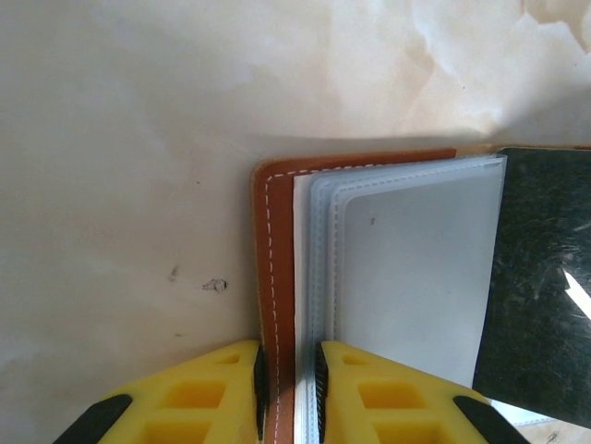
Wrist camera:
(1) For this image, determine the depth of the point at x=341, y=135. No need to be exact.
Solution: 0.09 m.
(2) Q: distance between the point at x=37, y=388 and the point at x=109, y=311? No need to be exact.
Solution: 0.02 m.
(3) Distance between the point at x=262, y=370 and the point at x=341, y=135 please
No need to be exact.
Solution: 0.06 m.
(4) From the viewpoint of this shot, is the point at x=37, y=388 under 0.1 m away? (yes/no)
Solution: Yes.
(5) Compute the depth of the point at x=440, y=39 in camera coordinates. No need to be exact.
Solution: 0.09 m.
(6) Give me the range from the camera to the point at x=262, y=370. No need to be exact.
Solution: 0.09 m.
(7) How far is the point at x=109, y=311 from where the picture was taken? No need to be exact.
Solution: 0.07 m.
